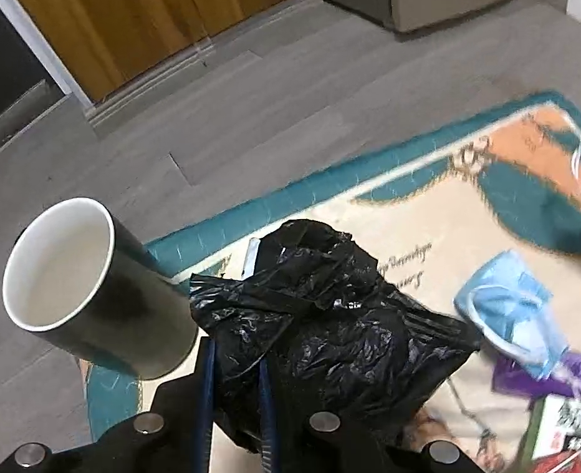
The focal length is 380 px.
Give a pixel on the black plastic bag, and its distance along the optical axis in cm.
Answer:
(340, 324), 13.5 cm

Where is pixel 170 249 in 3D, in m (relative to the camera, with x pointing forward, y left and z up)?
(0.292, 0.094, -0.010)

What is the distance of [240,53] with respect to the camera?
0.832 metres

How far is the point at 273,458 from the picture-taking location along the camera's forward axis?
6.8cm

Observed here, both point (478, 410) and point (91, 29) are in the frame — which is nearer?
point (478, 410)

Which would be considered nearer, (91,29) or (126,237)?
(126,237)

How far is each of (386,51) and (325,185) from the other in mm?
609

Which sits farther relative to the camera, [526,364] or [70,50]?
[70,50]

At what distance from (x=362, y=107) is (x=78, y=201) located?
58.6cm

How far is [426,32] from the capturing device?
76.8 centimetres

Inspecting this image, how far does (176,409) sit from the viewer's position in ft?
0.261

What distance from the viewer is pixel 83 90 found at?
680 mm

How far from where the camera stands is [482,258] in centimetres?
24.9

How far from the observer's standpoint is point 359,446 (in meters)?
0.068

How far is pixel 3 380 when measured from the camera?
0.512m

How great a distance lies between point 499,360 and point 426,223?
11.0cm

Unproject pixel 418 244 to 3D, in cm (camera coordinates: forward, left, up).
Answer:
(26.3, -9.2, -0.5)

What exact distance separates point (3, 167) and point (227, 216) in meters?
0.953
